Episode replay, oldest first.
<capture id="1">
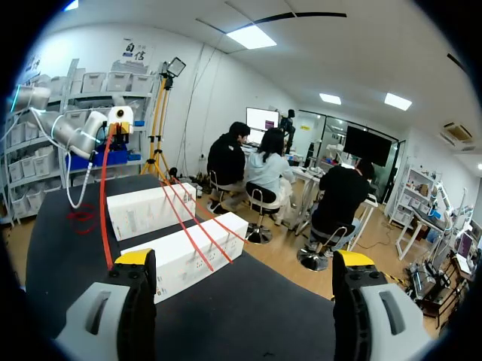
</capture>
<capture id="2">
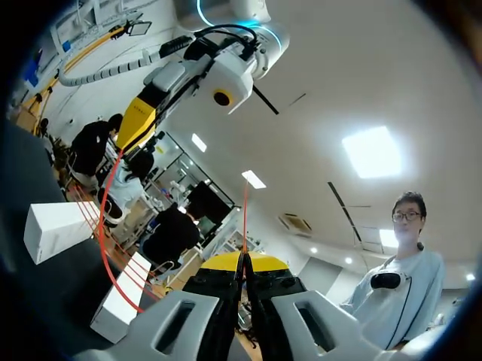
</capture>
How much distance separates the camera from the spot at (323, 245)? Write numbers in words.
three hundred seventy-four centimetres
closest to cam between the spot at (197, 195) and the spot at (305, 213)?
the spot at (197, 195)
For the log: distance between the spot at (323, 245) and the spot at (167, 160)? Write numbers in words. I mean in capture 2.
five hundred ninety-two centimetres
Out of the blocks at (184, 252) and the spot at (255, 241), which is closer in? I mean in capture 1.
the blocks at (184, 252)
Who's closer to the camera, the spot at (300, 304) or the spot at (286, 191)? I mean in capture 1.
the spot at (300, 304)
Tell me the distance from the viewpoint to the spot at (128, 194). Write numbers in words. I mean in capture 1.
thirty-five centimetres
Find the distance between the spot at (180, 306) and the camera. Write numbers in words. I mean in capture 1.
twenty-two centimetres
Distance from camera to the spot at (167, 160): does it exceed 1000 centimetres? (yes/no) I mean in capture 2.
no
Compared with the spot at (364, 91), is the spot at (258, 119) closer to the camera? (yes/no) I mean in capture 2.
no
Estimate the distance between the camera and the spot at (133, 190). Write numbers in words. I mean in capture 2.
one hundred ten centimetres
